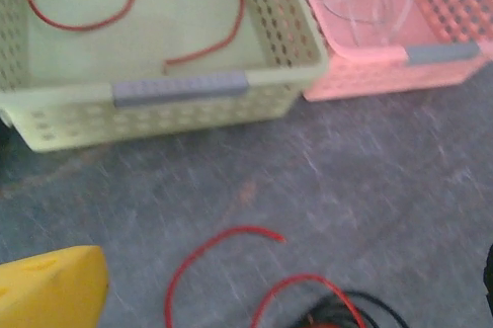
[request] Horizontally in the frame, is the green basket seen at 73,90 to the right or left of the hand?
A. left B. right
[reply] A. left
[request] The grey strip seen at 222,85 is the target. Which way does the green basket seen at 73,90 have to move in the image to reach it, right or left?
A. right B. left
[reply] A. right
